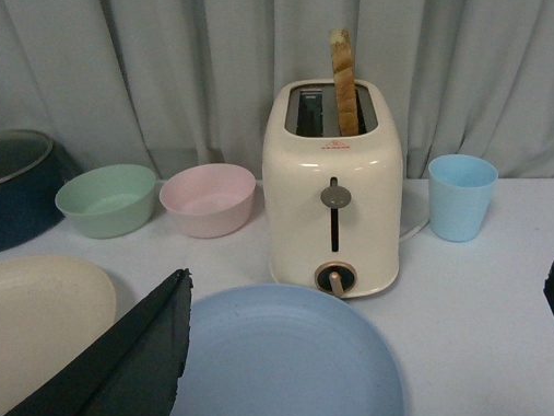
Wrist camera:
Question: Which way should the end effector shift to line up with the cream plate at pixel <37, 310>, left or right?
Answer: Left

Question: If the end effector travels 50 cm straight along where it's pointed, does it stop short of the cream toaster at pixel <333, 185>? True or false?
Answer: False

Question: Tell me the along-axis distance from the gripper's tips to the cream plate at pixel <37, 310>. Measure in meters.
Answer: 0.223 m

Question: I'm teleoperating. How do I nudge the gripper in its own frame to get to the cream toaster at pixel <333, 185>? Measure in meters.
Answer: 0.005 m right, 0.115 m down, 0.225 m forward

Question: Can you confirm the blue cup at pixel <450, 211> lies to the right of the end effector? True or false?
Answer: True

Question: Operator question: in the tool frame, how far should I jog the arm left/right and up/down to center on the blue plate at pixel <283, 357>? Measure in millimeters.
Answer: 37 mm left, 254 mm down

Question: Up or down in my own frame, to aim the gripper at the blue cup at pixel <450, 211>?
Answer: Down

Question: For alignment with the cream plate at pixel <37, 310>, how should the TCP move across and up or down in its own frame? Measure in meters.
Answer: 0.283 m left, 0.259 m down

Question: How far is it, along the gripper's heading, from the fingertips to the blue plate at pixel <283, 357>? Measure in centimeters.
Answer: 16.8 cm

